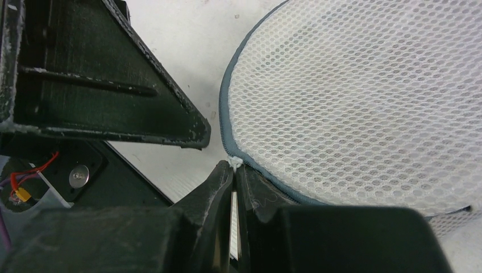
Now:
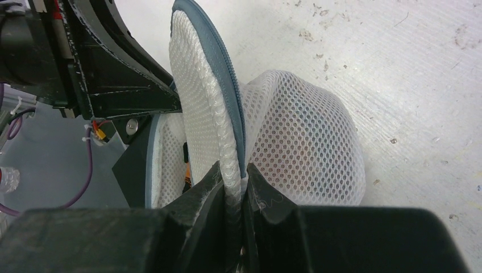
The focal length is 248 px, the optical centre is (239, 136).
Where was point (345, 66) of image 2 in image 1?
hidden
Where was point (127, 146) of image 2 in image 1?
[71, 204]
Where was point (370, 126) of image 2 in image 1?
hidden
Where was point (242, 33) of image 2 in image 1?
[221, 55]
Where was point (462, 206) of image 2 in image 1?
out of view
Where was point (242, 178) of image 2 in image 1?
moved
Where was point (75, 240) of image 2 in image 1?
on the gripper
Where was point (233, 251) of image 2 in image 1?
moved
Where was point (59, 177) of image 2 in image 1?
out of view
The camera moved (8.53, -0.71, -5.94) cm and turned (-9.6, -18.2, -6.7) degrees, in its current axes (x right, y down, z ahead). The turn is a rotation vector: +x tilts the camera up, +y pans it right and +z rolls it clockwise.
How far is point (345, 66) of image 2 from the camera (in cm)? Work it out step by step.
Match in image 1: hidden, so can't triangulate
Depth by eye ≈ 27.2 cm
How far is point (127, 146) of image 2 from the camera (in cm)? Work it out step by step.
Match in image 1: (71, 204)
Lens distortion: small
With the camera's turn undone = (71, 204) rotated by (9.6, 18.2, 6.7) degrees = (167, 142)
Parallax in x = 167 − 127 = 40 px
Pixels from centre = 167 − 239 = -72 px
Depth = (focal length × move right − pixels from centre × move ahead) ÷ parallax = (248 × 8.53 − (-72) × (-5.94)) ÷ 40 = (2115.44 − 427.68) ÷ 40 = 1687.76 ÷ 40 = 42.2 cm
